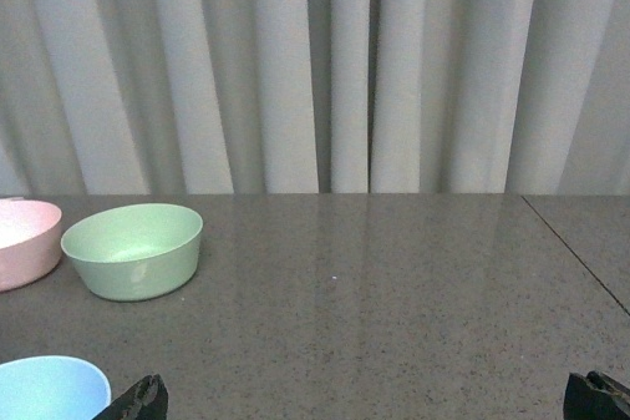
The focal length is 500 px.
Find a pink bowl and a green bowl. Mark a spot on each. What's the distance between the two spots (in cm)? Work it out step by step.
Pink bowl: pixel (3, 256), depth: about 41.0 cm
Green bowl: pixel (159, 256), depth: about 39.3 cm
Offset in the image plane: about 13.7 cm
Depth offset = 41.0 - 39.3 = 1.7 cm
Total distance = sqrt(offset in the image plane^2 + depth offset^2) = sqrt(13.7^2 + 1.7^2) = 13.8 cm
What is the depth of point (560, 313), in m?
0.398
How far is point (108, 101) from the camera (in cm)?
58.2
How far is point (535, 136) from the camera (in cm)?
60.4
